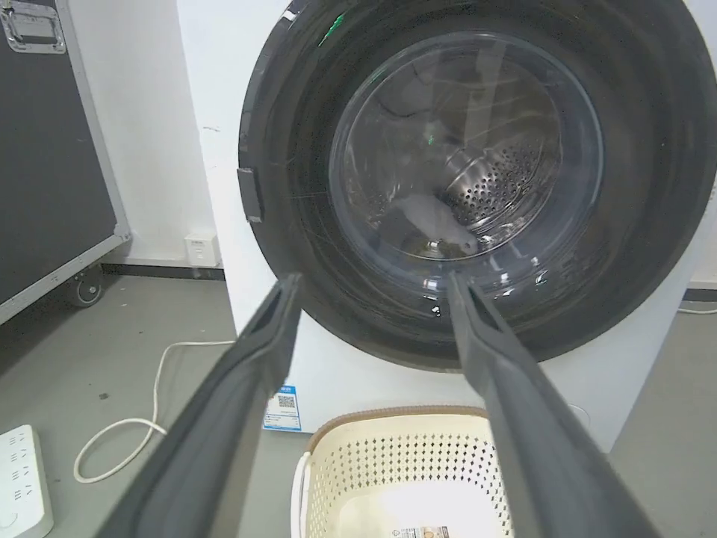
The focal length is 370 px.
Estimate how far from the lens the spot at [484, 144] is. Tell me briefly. I'd say 0.415 m.
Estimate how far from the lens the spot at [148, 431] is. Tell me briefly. I'd say 0.706 m.
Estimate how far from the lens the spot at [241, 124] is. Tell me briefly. I'd say 0.390 m.
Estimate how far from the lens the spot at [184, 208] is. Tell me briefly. I'd say 1.113 m.
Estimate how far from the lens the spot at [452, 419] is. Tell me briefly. I'd say 0.539 m.
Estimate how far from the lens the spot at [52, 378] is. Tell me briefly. I'd say 0.844 m.
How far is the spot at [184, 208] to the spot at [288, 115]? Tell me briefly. I get 0.858 m.
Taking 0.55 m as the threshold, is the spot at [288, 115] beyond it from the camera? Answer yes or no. No
